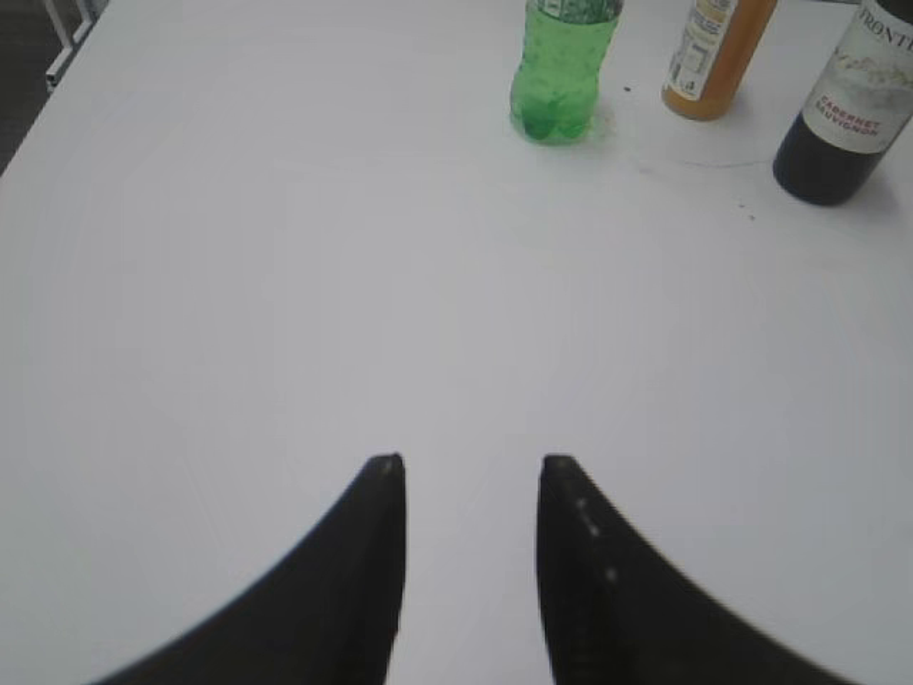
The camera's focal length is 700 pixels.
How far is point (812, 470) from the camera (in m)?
0.335
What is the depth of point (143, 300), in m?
0.368
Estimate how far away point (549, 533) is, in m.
0.103
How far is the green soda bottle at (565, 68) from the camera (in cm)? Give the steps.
Actual size ≈ 4.8 cm
Edge pixels: (522, 60), (598, 74)
Apparent size = √((598 − 522)² + (74 − 60)²) = 77 px
Distance = focal length × actual size / apparent size = 700 × 4.8 / 77 = 43.6 cm
